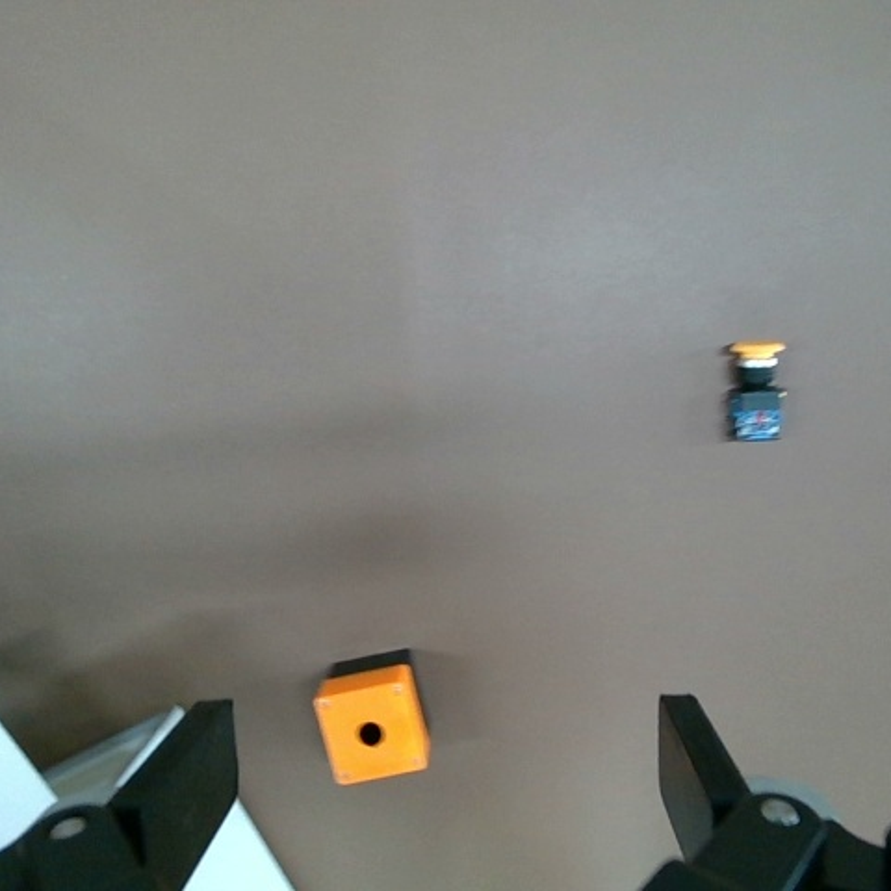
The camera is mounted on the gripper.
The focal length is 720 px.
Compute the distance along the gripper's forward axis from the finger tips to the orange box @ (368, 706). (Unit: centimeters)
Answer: About 38.4 centimeters along the axis.
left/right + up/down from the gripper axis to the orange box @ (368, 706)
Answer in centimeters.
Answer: It's 8.5 centimeters left and 19.0 centimeters down.
